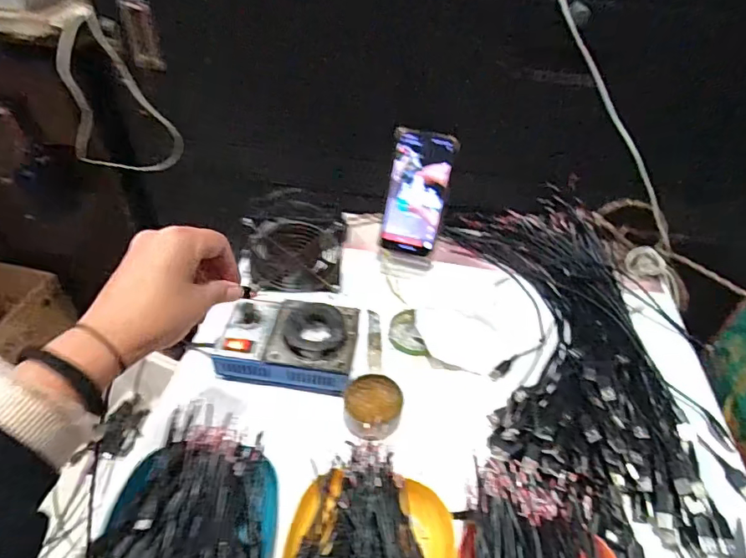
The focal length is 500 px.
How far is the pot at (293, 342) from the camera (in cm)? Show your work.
Edge pixels: (215, 344), (352, 364)
True span ≈ 15.4 cm
Span in the image = √((352 - 215)² + (364 - 344)²) = 138 px
Depth = focal length · true span / span in the image = 500 · 15.4 / 138 = 55.8 cm
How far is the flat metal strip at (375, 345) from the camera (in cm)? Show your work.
Edge pixels: (374, 312), (374, 372)
True span ≈ 7.3 cm
Span in the image = 372 - 312 = 60 px
Depth = focal length · true span / span in the image = 500 · 7.3 / 60 = 60.8 cm
